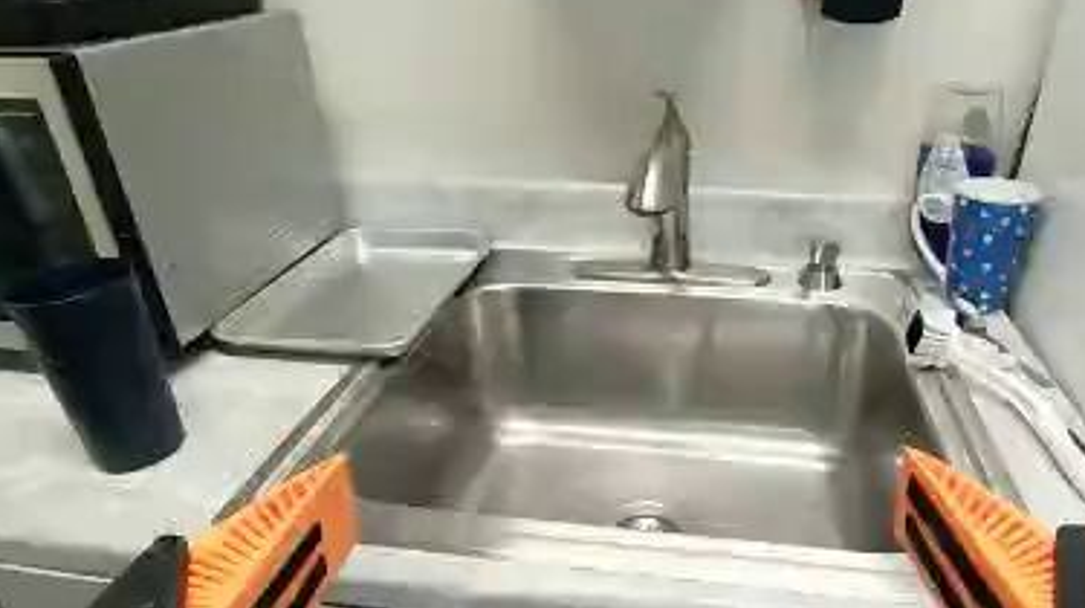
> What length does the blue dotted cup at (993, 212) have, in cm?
15.4 centimeters
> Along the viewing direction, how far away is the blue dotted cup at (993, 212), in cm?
75.6 centimeters
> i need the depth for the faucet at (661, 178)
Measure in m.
0.675 meters
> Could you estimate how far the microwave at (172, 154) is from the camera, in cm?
68.2 centimeters
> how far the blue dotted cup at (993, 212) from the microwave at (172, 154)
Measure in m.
0.857 meters
